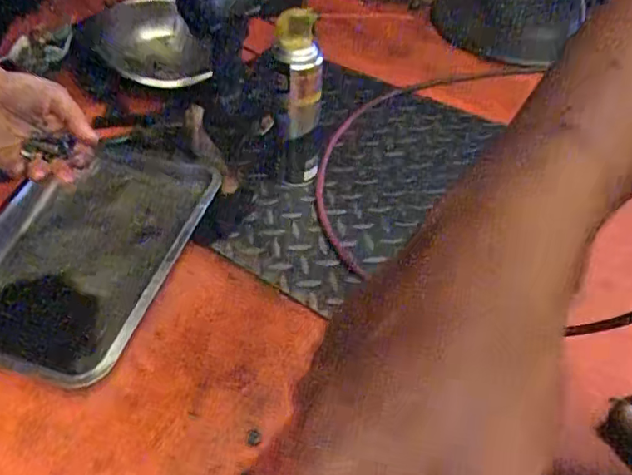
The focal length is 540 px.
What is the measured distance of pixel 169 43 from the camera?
3.568 ft

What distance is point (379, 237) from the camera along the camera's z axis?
738 millimetres

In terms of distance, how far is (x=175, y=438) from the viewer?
1.741 feet

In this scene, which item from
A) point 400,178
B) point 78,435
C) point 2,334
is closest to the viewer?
point 78,435

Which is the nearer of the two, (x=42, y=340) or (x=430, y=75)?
(x=42, y=340)

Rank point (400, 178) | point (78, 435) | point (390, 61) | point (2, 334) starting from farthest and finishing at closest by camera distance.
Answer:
point (390, 61), point (400, 178), point (2, 334), point (78, 435)

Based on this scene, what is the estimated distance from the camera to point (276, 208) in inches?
29.86

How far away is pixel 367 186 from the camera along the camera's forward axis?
0.82 metres

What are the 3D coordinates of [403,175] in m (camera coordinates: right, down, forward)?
(0.135, -0.096, 0.843)

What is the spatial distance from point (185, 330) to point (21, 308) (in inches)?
8.01

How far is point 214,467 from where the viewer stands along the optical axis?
20.21 inches

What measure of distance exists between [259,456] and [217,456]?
4.2 cm

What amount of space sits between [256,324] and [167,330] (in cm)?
10.4

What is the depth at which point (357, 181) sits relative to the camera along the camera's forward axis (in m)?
0.82

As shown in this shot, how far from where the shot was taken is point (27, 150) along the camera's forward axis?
1.754ft

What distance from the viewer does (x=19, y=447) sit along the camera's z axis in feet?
1.72

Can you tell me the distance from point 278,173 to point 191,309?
0.25m

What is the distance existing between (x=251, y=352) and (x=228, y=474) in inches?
5.49

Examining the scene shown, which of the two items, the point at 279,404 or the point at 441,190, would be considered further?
the point at 441,190

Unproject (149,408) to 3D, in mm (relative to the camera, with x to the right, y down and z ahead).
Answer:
(-174, 179, 553)

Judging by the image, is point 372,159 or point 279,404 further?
point 372,159

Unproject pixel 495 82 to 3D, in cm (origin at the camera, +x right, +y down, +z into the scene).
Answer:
(32.9, -28.5, 101.0)

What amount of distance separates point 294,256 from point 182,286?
0.15 meters
